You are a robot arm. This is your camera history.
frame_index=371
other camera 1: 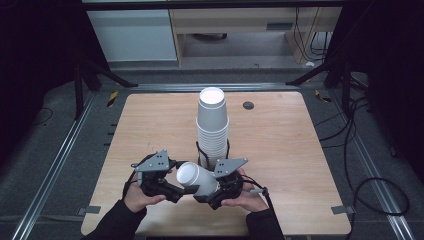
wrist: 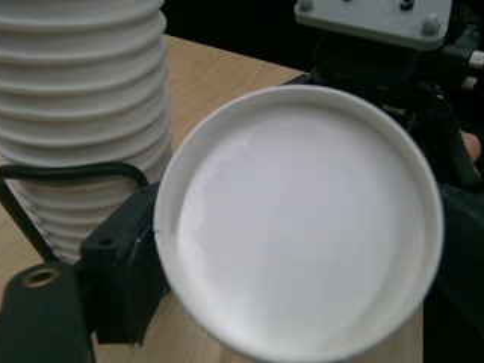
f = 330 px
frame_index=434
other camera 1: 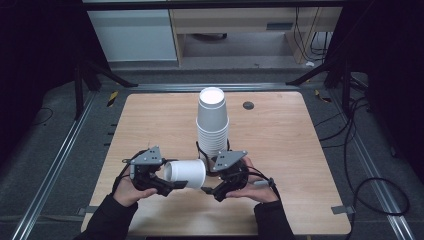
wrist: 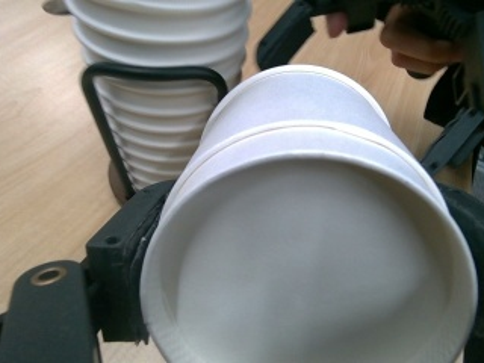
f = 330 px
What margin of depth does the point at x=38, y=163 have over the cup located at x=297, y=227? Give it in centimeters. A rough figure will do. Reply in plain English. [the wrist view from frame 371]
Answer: About 8 cm.
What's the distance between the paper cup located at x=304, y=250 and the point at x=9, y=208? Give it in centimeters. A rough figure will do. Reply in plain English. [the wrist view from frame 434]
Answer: About 25 cm apart.
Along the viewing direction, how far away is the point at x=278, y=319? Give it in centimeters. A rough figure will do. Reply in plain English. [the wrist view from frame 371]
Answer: Approximately 7 cm.
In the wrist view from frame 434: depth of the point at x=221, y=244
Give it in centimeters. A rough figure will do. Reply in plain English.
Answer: Looks like 7 cm.
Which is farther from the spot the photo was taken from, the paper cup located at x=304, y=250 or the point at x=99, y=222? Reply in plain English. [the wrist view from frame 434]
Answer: The point at x=99, y=222 is the more distant one.
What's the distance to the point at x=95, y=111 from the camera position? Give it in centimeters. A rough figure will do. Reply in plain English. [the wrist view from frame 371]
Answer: I'd estimate 14 cm.
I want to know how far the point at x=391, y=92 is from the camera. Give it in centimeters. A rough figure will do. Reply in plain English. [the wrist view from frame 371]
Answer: 12 cm.
